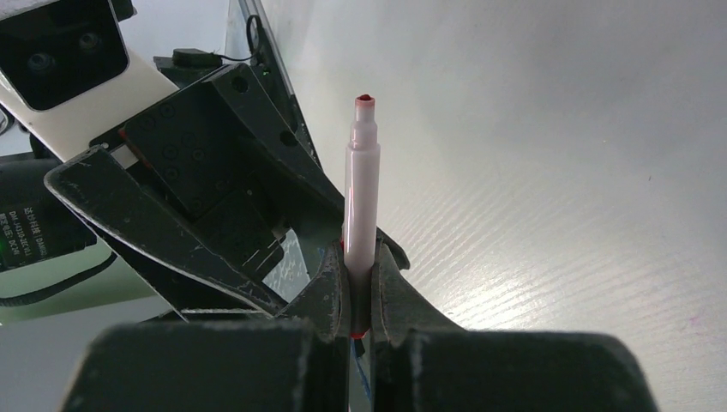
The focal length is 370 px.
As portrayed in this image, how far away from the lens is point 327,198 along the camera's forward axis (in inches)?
6.45

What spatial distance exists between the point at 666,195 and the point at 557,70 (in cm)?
7.0

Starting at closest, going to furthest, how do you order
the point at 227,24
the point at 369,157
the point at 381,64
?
the point at 369,157, the point at 381,64, the point at 227,24

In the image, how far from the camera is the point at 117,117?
0.160m

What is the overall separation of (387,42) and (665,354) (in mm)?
249

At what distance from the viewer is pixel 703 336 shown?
133 millimetres

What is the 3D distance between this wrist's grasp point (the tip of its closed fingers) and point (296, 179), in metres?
0.044

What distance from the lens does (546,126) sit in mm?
176

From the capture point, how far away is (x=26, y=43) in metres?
0.127

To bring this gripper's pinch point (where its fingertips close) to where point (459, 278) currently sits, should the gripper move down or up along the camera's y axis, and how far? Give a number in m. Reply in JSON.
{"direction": "down", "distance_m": 0.030}

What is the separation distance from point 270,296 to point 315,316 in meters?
0.067

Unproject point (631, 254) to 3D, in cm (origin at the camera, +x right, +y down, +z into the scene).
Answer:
(10.8, 2.0, 15.0)

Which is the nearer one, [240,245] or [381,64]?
[240,245]

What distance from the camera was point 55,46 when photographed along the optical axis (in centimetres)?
13.5

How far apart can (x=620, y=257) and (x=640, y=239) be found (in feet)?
0.037

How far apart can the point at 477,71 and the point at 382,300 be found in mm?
167

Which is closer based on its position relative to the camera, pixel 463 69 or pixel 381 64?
pixel 463 69

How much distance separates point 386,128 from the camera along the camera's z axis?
0.971 ft

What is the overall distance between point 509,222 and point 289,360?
189 millimetres

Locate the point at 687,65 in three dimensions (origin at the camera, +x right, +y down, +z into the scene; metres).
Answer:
(0.112, -0.049, 0.128)

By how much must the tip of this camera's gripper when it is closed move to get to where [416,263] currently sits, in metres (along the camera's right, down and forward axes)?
(0.039, 0.027, 0.131)

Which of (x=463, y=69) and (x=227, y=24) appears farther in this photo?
(x=227, y=24)

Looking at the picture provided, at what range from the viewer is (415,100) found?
0.854 ft

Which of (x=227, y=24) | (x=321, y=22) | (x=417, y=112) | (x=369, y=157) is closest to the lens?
(x=369, y=157)

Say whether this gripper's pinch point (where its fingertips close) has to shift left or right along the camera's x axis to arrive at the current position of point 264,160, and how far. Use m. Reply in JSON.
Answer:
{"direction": "left", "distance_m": 0.045}

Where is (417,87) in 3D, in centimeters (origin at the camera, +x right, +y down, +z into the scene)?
(3.6, -8.2, 25.6)

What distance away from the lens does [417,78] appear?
0.836 ft
